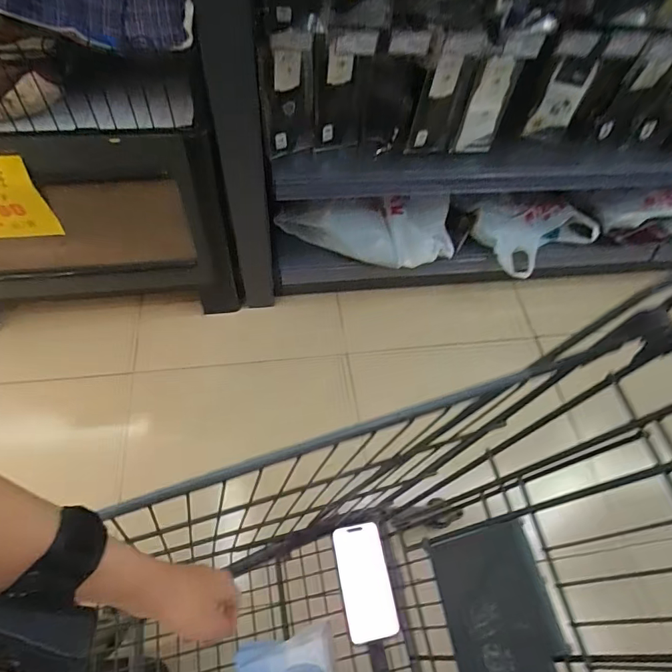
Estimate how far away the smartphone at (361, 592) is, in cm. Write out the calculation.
Edge pixels: (353, 525), (376, 641)
Actual span across the line of sight ~ 16.7 cm
Span in the image = sqrt((376 - 353)**2 + (641 - 525)**2) = 118 px
Focal length ~ 450 px
Depth = focal length * actual span / span in the image = 450 * 16.7 / 118 = 63.7 cm
